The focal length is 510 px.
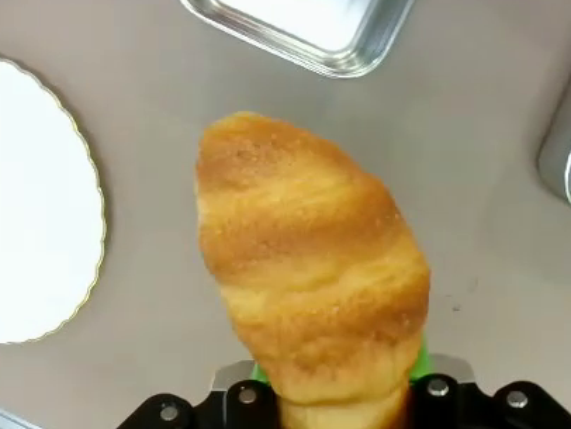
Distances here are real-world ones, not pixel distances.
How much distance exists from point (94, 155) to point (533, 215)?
0.324 metres

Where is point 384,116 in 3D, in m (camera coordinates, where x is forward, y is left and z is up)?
(0.330, -0.066, 0.066)

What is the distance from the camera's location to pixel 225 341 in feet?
1.232

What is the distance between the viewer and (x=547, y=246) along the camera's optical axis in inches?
14.34

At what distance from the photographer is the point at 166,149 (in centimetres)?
33.1

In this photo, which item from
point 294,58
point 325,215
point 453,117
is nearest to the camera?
point 325,215

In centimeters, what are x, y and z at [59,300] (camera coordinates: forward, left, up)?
(34.7, 16.7, -6.4)

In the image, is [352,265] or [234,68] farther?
[234,68]

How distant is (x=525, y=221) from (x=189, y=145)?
0.830 ft

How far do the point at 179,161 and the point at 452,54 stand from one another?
0.198 metres

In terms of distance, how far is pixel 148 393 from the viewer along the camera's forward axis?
0.388 metres

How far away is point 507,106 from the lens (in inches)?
12.96

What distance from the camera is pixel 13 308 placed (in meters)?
0.351

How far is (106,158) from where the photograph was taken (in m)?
0.331

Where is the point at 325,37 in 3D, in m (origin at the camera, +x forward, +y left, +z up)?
(0.312, -0.025, 0.114)

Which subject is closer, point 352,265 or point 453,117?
point 352,265

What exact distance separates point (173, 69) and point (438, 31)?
17.7 cm

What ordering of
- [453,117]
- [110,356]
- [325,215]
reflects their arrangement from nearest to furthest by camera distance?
[325,215]
[453,117]
[110,356]

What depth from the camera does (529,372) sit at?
400mm

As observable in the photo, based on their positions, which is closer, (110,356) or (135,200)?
(135,200)

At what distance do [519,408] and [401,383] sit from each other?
0.026 m

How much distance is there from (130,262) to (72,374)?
4.76 inches

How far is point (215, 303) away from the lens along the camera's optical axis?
0.366 metres
